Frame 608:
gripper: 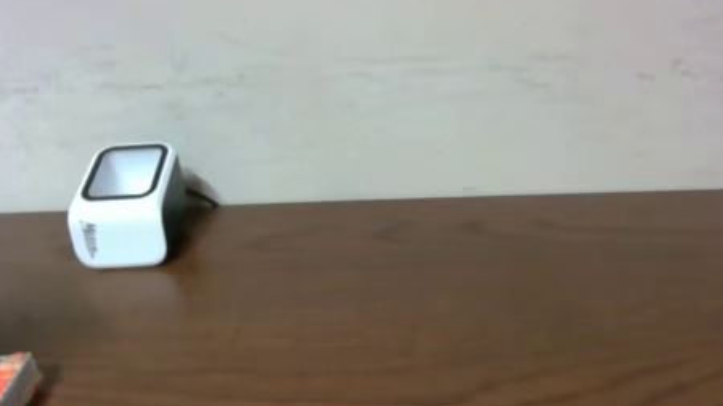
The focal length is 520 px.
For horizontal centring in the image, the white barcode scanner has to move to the right.
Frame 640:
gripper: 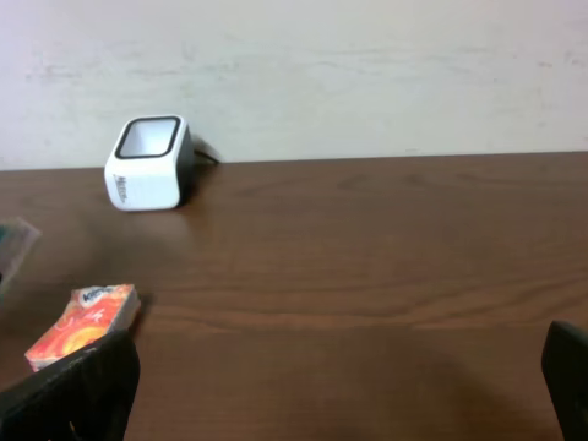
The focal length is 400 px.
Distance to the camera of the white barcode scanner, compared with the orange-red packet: farther.
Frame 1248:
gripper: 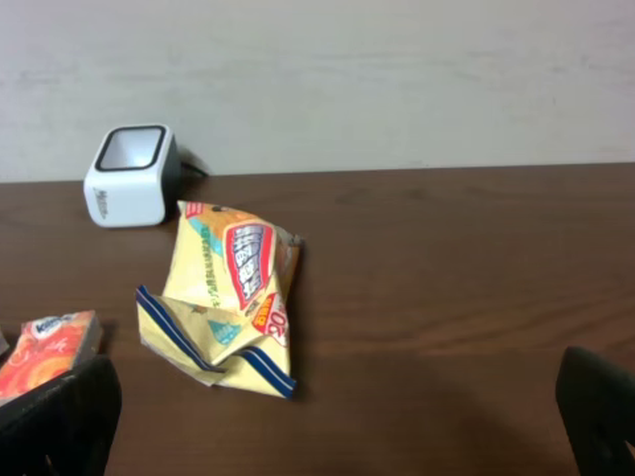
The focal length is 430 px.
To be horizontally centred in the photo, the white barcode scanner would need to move right.
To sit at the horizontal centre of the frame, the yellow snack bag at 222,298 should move right.
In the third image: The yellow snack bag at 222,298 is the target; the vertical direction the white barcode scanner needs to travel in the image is down.
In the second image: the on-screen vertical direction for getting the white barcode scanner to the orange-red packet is down
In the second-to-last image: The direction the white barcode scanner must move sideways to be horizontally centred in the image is right.
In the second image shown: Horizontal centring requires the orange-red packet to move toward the right.
